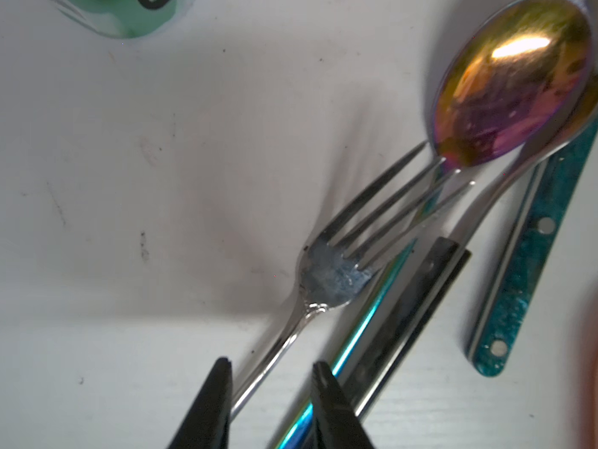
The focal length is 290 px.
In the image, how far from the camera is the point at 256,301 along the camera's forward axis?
0.389 feet

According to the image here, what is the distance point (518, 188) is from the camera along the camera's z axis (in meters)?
0.121

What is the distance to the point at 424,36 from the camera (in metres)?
0.111

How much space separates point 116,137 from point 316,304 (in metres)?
0.102

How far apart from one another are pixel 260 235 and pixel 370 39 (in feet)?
0.272

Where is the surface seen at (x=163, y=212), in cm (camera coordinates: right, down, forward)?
(-5.5, -0.5, 11.2)

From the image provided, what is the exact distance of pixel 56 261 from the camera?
111mm

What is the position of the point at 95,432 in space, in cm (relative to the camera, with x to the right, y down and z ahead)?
(-8.7, 8.2, 11.9)

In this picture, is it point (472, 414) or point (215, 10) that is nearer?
point (215, 10)

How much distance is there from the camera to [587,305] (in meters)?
0.128

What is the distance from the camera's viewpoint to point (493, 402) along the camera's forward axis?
0.425ft

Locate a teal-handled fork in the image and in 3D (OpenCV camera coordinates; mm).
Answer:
(526, 246), at (84, 7, 116)

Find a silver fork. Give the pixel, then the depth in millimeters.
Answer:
(331,269), 119 millimeters

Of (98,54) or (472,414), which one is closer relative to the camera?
(98,54)

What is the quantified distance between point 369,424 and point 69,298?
0.134m

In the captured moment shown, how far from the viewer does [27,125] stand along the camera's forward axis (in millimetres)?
104

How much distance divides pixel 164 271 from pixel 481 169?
0.133 m

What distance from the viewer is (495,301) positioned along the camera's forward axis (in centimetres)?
11.9

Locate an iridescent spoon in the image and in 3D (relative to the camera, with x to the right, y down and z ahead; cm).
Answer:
(512,81), at (7.0, -4.4, 9.9)
